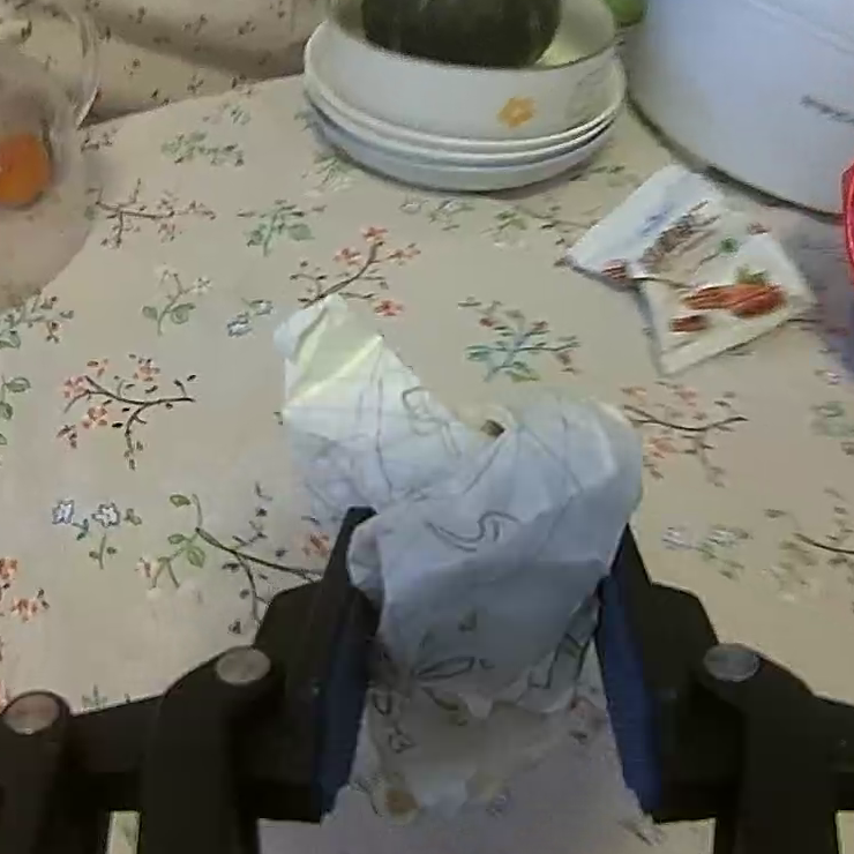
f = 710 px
Question: In image pixel coordinates, with x growing rightward, does the nut packet near (709,270) have a larger x value than the tissue near (485,546)?
Answer: yes

Question: If the tissue near (485,546) is struck on the side facing toward the nut packet near (709,270), which way does it get knocked from the camera's view, right or left?
Answer: left

Question: If a point cloud filter discards everything beyond a cutoff distance, which of the nut packet near (709,270) or the tissue near (485,546) could survive while the other is cut?
Answer: the tissue

